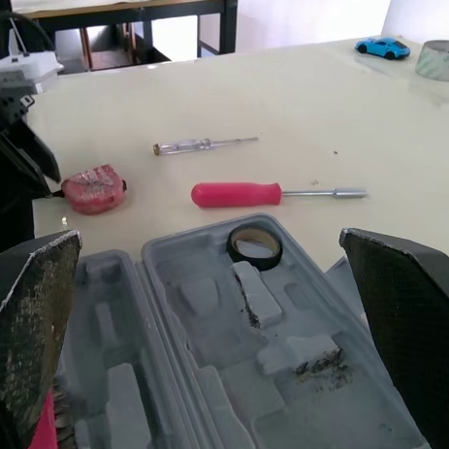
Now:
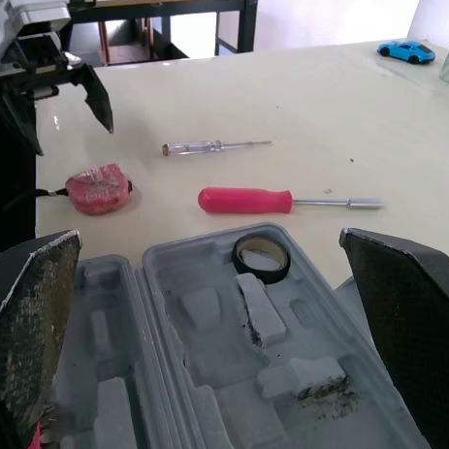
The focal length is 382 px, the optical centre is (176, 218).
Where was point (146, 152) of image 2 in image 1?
[138, 153]
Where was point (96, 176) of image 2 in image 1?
[91, 176]
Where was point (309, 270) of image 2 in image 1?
[301, 255]
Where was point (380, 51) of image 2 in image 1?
[358, 49]
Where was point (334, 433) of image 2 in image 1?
[331, 403]
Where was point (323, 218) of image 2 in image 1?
[311, 208]
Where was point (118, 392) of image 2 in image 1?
[127, 376]
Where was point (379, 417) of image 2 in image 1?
[372, 386]
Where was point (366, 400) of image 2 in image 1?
[359, 372]
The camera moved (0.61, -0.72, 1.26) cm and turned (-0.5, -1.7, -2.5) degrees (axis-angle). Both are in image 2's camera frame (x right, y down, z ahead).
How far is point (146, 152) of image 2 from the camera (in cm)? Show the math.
Match in image 1: (138, 153)
Lens distortion: small
Corrected for the turn = (138, 153) rotated by (0.5, 1.7, 2.5) degrees = (152, 148)
Parallax in x = 152 − 146 = 6 px, too small to triangulate
Depth by eye ≈ 44.5 cm
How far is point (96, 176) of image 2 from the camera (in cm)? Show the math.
Match in image 1: (91, 176)
Lens distortion: small
Corrected for the turn = (91, 176) rotated by (0.5, 1.7, 2.5) degrees = (105, 169)
Parallax in x = 105 − 96 = 9 px, too small to triangulate
Depth by eye ≈ 37.2 cm
